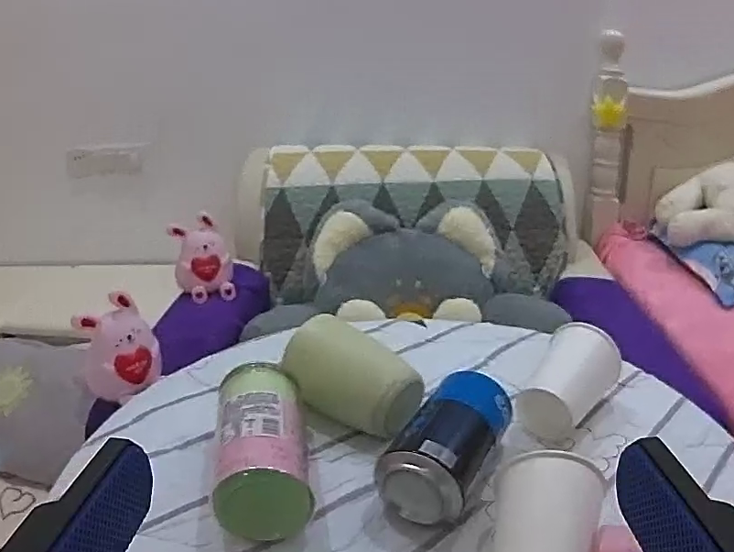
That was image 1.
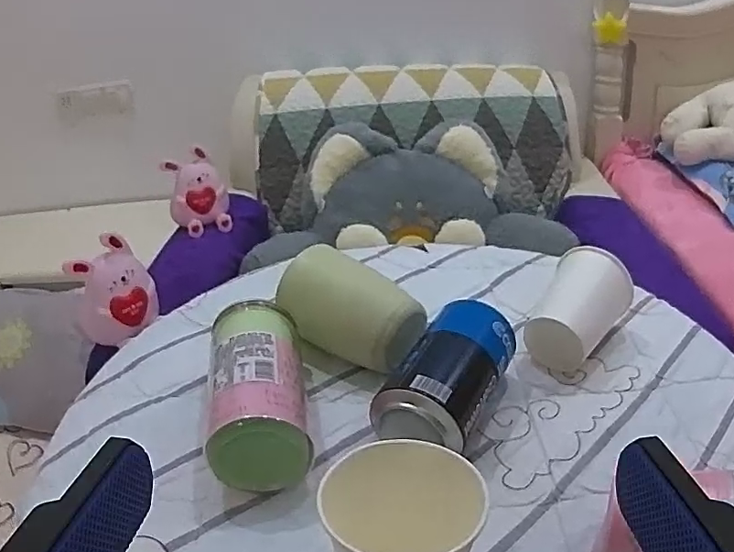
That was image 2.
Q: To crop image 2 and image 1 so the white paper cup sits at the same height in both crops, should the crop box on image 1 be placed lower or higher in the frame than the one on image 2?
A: Lower
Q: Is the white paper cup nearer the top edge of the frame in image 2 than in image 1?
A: Yes
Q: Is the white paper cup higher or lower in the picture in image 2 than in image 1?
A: Higher
